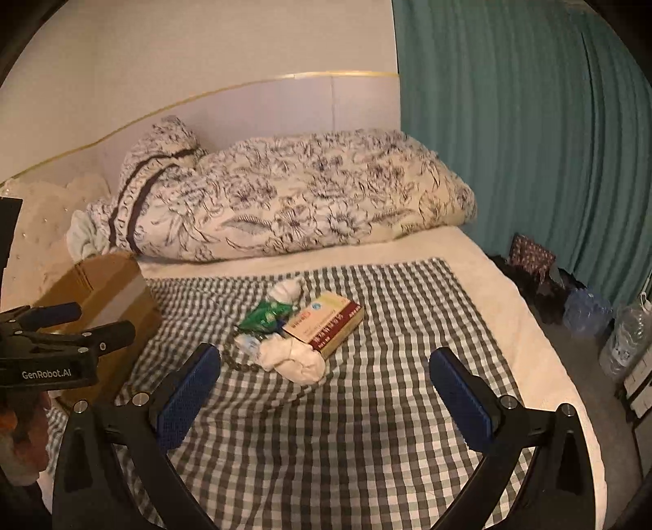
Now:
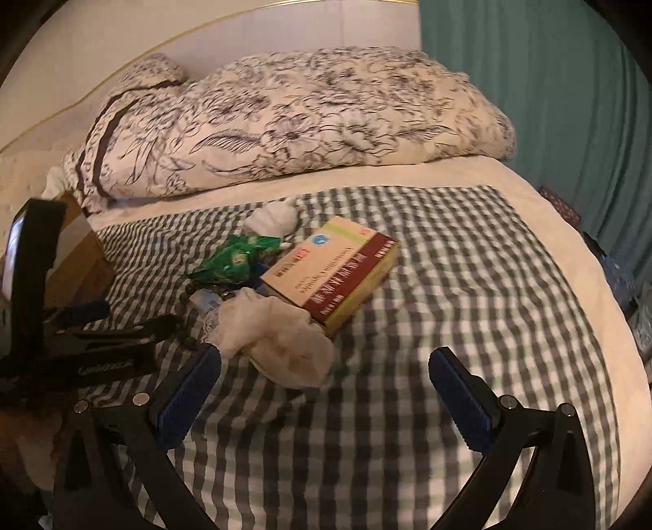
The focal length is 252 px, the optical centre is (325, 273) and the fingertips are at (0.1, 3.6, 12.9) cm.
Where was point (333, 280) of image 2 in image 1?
[325, 329]
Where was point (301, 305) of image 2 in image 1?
[307, 343]
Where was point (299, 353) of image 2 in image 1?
[307, 366]
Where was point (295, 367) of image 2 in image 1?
[304, 374]
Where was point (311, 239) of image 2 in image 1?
[311, 306]
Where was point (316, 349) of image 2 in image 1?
[316, 363]
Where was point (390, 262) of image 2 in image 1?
[359, 318]
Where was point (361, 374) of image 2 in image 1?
[340, 377]
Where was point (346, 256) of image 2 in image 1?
[332, 315]
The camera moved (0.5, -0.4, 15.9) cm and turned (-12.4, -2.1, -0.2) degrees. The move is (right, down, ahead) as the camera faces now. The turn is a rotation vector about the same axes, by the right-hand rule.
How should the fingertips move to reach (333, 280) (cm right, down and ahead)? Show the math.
Same point in image 1: (325, 329)
Lens distortion: small
Corrected for the turn = (325, 329) rotated by (12.4, 2.1, 0.2) degrees = (334, 274)
Disparity in y = 274 - 280 = -6 px, too small to triangulate
Depth by eye ≈ 19.6 cm
Right of the camera = (x - centre x) * depth / focal length = (333 - 325) * 19.6 / 252 = 0.6 cm
Down from the camera = (y - centre y) * depth / focal length = (280 - 273) * 19.6 / 252 = 0.5 cm
From the fingertips = (right, down, depth) - fingertips = (0.6, 0.5, 19.6) - (0.1, 3.6, 12.9) = (0.5, -3.1, 6.7) cm
Would closing now pinch that exact spot? no
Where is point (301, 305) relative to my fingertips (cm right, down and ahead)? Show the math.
Same point in image 1: (307, 343)
Lens distortion: small
Corrected for the turn = (307, 343) rotated by (12.4, 2.1, 0.2) degrees = (317, 287)
Disparity in y = 287 - 305 = -18 px
Pixels from centre = 287 - 273 = 14 px
Depth = (focal length * move down - pixels from centre * move ahead) / disparity = (252 * (-0.4) - 14 * 15.9) / (-18) = (-100.8 - 222.6) / (-18) = -323.4 / (-18) = 18.0 cm
Right of the camera = (x - centre x) * depth / focal length = (301 - 325) * 18.0 / 252 = -1.7 cm
Down from the camera = (y - centre y) * depth / focal length = (305 - 273) * 18.0 / 252 = 2.3 cm
From the fingertips = (right, down, depth) - fingertips = (-1.7, 2.3, 18.0) - (0.1, 3.6, 12.9) = (-1.8, -1.3, 5.1) cm
Would closing now pinch that exact spot? no
